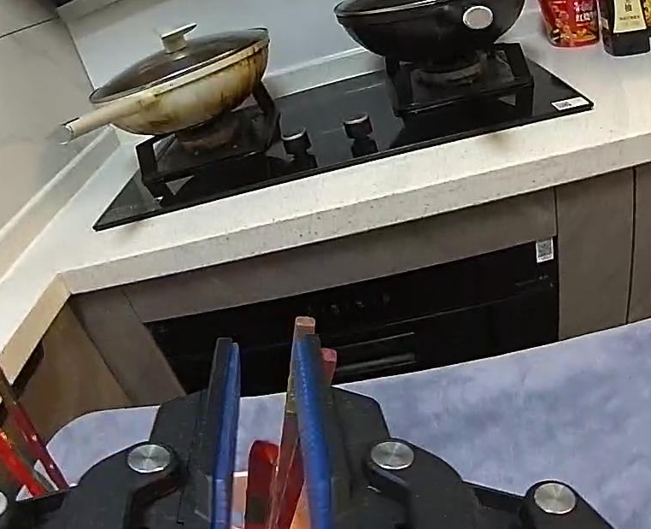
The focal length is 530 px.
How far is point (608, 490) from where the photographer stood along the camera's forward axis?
0.295 m

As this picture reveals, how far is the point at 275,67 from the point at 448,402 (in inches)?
35.10

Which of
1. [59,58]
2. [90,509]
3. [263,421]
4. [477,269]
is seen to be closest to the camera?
[90,509]

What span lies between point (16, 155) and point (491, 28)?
82.0 cm

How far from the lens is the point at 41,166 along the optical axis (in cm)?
87.9

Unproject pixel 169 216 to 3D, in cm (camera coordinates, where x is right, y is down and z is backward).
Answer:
(-22.0, -6.7, -72.5)

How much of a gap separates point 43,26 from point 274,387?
87.5cm

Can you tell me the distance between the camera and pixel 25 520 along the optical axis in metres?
0.064

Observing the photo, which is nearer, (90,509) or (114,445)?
(90,509)

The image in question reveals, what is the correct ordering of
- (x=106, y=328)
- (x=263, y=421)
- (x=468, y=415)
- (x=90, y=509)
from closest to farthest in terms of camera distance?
1. (x=90, y=509)
2. (x=468, y=415)
3. (x=263, y=421)
4. (x=106, y=328)

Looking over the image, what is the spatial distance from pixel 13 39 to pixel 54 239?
16.63 inches

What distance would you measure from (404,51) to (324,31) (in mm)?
370

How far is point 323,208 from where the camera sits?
24.45 inches

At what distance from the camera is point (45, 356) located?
0.629 metres

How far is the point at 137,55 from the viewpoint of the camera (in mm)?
1073

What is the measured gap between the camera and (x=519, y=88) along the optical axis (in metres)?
0.736

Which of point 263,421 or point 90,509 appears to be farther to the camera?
point 263,421

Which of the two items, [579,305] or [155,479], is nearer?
[155,479]

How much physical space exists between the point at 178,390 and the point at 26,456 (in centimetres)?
31.0

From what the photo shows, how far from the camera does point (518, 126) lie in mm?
652

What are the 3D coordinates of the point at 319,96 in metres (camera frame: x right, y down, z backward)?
(-0.009, -0.328, -1.000)

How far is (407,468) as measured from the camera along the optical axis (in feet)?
0.257

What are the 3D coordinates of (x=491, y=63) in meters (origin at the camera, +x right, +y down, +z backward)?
(0.289, -0.332, -0.821)
